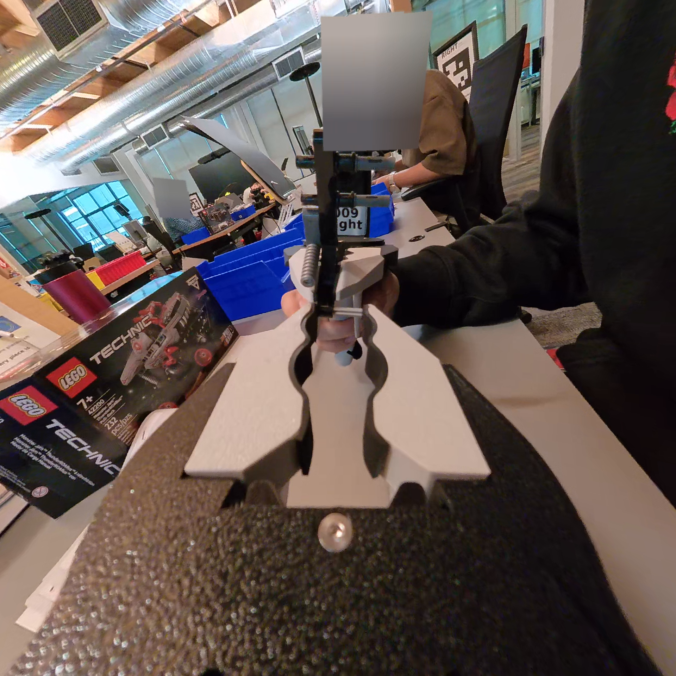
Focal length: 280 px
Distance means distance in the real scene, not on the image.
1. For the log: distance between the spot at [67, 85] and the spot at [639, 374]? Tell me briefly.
Approximately 5.19 m.
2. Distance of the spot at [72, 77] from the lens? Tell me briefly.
3.06 m or so.
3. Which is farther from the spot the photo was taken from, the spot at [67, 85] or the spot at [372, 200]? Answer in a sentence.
I'd go with the spot at [67, 85].
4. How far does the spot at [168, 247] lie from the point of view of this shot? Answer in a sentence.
The camera is 3.43 m from the spot at [168, 247].
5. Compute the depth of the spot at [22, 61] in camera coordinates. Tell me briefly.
Somewhere near 2.84 m.
